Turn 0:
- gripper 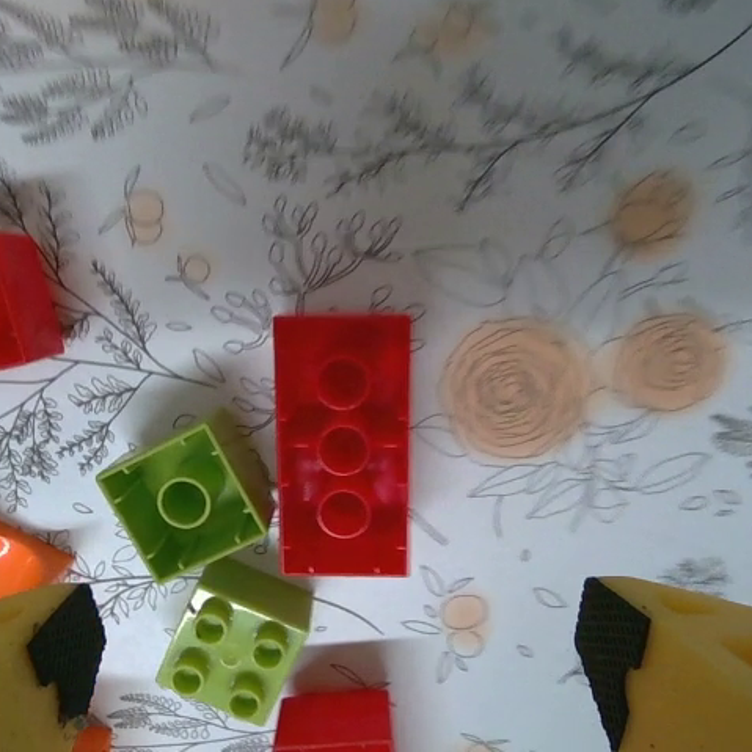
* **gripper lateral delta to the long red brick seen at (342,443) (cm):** right 0.2
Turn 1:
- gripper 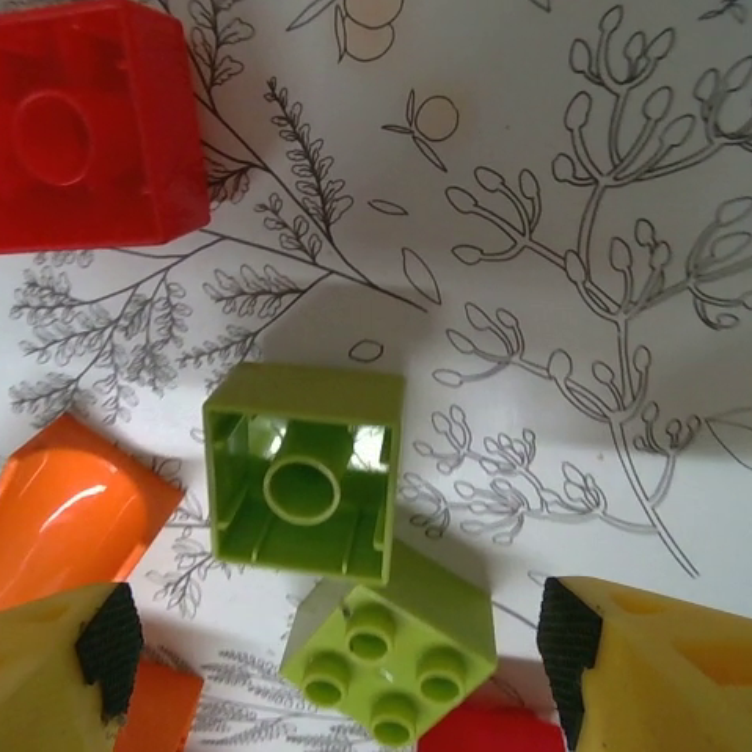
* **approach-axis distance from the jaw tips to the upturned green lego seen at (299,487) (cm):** 1.9
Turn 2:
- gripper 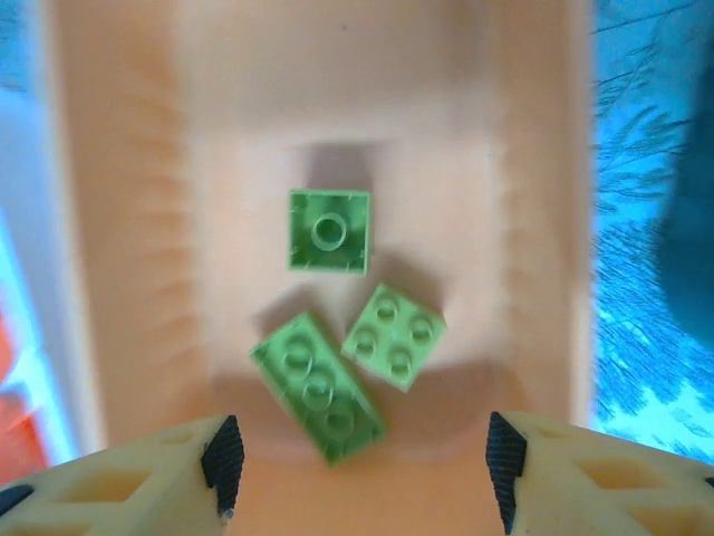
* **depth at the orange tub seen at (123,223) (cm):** 17.0
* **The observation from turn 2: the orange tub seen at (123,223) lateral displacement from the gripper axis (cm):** left 9.3
